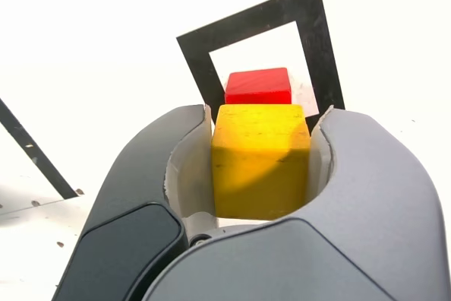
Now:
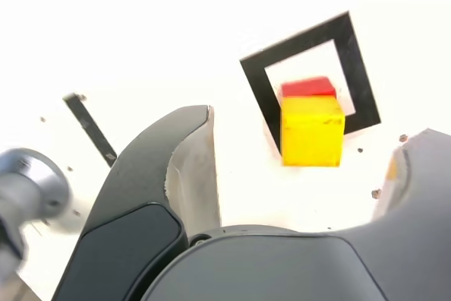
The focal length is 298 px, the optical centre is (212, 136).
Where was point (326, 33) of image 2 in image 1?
[287, 9]
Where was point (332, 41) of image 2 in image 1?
[294, 22]
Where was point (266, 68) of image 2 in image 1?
[211, 53]
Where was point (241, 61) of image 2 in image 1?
[179, 39]
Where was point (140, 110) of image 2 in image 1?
[58, 93]
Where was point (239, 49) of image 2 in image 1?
[176, 23]
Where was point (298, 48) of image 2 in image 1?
[251, 27]
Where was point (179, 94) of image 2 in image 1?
[104, 77]
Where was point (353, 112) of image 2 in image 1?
[316, 112]
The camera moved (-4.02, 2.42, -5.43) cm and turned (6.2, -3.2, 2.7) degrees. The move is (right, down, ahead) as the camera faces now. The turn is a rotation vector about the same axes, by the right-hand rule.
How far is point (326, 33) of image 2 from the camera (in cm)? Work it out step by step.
In image 1: (287, 9)
Lens distortion: small
Corrected for the turn = (287, 9) rotated by (-6.2, 3.2, -2.7) degrees = (296, 40)
Shift in x = 296 - 326 = -30 px
Pixels from centre = 296 - 212 = 84 px
Depth = (focal length * move right - pixels from centre * move ahead) / shift = (298 * (-4.02) - 84 * (-5.43)) / (-30) = (-1197.96 - (-456.12)) / (-30) = -741.84 / (-30) = 24.7 cm
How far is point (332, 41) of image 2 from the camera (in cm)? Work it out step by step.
In image 1: (294, 22)
Lens distortion: small
Corrected for the turn = (294, 22) rotated by (-6.2, 3.2, -2.7) degrees = (304, 52)
Shift in x = 304 - 332 = -28 px
Pixels from centre = 304 - 212 = 92 px
Depth = (focal length * move right - pixels from centre * move ahead) / shift = (298 * (-4.02) - 92 * (-5.43)) / (-28) = (-1197.96 - (-499.56)) / (-28) = -698.4 / (-28) = 24.9 cm
